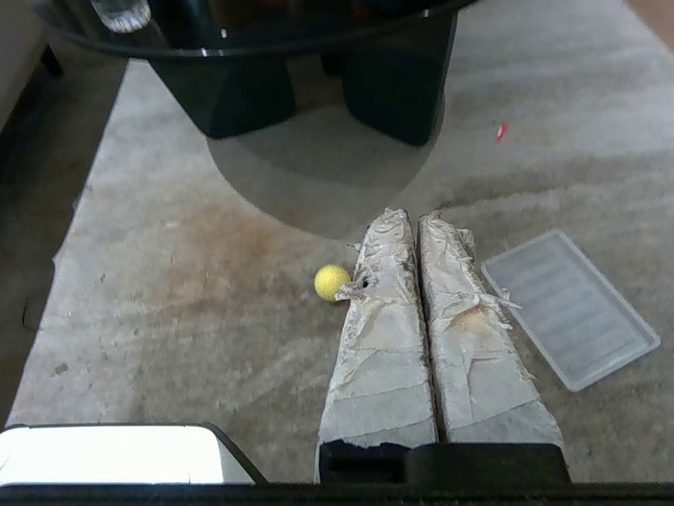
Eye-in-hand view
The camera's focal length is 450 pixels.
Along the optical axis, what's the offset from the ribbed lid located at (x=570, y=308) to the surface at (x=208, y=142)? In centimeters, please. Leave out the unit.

41.4

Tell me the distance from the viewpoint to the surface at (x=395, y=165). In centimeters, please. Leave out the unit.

103.5

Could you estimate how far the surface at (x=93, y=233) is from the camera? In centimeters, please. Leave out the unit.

105.7

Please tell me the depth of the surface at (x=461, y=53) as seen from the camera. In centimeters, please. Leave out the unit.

125.0

